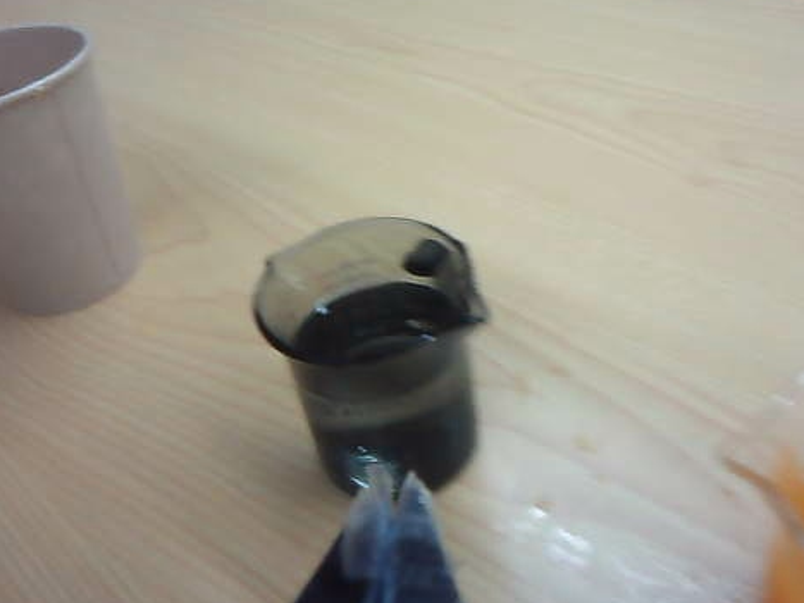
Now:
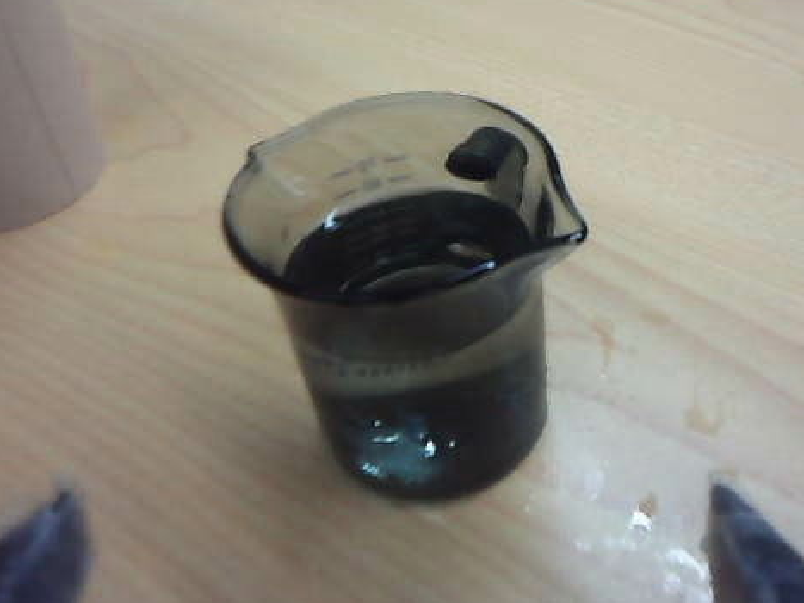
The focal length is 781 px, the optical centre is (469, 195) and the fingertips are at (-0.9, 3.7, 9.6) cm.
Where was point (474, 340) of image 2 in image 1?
[420, 389]
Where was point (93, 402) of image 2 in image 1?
[150, 440]
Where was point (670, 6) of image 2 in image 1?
[588, 119]
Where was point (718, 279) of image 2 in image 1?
[607, 342]
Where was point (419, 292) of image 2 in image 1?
[385, 355]
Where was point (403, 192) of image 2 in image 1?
[372, 284]
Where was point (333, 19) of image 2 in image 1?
[318, 130]
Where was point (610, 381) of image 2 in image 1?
[524, 418]
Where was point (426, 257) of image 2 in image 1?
[389, 330]
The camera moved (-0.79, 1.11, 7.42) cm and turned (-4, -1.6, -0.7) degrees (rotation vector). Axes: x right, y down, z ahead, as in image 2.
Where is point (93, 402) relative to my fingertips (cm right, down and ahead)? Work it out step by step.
In image 1: (150, 440)
Lens distortion: small
Corrected for the turn = (150, 440) rotated by (4, 1.6, 0.7) degrees = (178, 375)
Shift in x = 178 - 93 = 85 px
Pixels from centre = 178 - 469 = -291 px
Depth = (focal length · move right - pixels from centre · move ahead) / shift = (781 · (-0.79) - (-291) · 7.42) / 85 = (-616.99 - (-2159.22)) / 85 = 1542.23 / 85 = 18.1 cm
Right of the camera = (x - centre x) · depth / focal length = (93 - 469) · 18.1 / 781 = -8.7 cm
Down from the camera = (y - centre y) · depth / focal length = (402 - 195) · 18.1 / 781 = 4.8 cm
From the fingertips = (right, down, depth) - fingertips = (-8.7, 4.8, 18.1) - (-0.9, 3.7, 9.6) = (-7.8, 1.1, 8.5) cm
Between the fingers? no
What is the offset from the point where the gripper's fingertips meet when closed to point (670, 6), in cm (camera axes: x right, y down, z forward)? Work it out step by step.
In image 1: (588, 119)
Lens distortion: small
Corrected for the turn = (588, 119) rotated by (4, 1.6, 0.7) degrees = (613, 65)
Shift in y = 65 - 6 = 59 px
Pixels from centre = 65 - 195 = -130 px
Depth = (focal length · move down - pixels from centre · move ahead) / shift = (781 · 1.11 - (-130) · 7.42) / 59 = (866.91 - (-964.6)) / 59 = 1831.51 / 59 = 31.0 cm
Right of the camera = (x - centre x) · depth / focal length = (670 - 469) · 31.0 / 781 = 8.0 cm
Down from the camera = (y - centre y) · depth / focal length = (6 - 195) · 31.0 / 781 = -7.5 cm
From the fingertips = (right, down, depth) - fingertips = (8.0, -7.5, 31.0) - (-0.9, 3.7, 9.6) = (8.9, -11.2, 21.4) cm
Between the fingers? no
